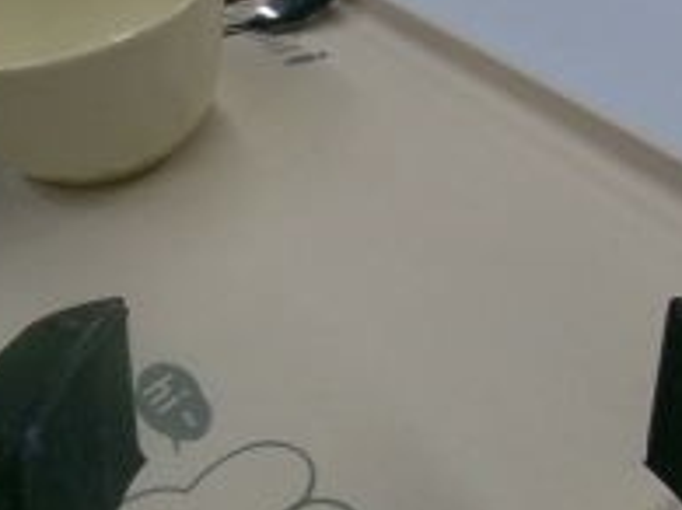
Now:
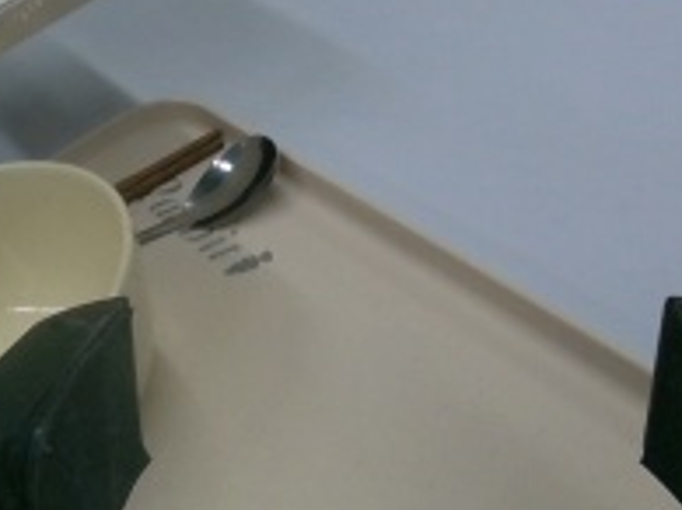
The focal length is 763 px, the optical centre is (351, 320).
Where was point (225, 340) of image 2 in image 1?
[277, 106]
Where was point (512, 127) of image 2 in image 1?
out of view
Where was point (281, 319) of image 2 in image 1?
[329, 97]
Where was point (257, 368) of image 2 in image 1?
[302, 126]
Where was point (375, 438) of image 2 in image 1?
[398, 178]
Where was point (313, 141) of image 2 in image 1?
out of view
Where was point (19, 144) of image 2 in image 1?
out of view
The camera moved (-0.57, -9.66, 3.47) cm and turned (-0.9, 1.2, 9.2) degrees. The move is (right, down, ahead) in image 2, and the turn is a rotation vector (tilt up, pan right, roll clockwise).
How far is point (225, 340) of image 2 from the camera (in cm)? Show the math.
In image 1: (277, 106)
Lens distortion: small
Corrected for the turn = (277, 106) rotated by (0.9, -1.2, -9.2) degrees = (226, 108)
Disparity in y = 108 - 340 = -232 px
Pixels from centre = 108 - 320 = -212 px
Depth = (focal length * move down - pixels from centre * move ahead) / disparity = (763 * (-9.66) - (-212) * 3.47) / (-232) = (-7370.58 - (-735.64)) / (-232) = -6634.94 / (-232) = 28.6 cm
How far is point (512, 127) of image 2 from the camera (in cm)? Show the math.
In image 1: out of view, so can't triangulate
Depth ~ 34.1 cm
